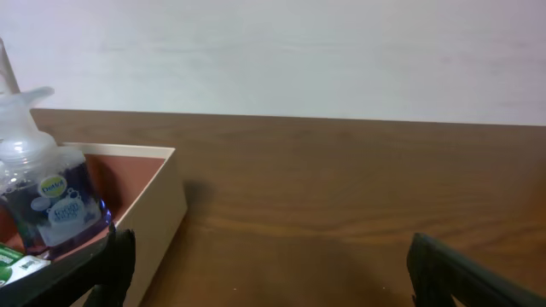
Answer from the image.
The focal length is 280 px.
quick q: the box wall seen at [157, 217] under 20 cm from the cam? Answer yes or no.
no

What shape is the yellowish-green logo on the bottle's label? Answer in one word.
Round

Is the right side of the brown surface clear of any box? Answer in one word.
Yes

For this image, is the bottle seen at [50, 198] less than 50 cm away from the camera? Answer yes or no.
yes

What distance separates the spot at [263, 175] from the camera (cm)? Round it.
about 42 cm

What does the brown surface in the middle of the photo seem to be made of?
Wood or wood-look material

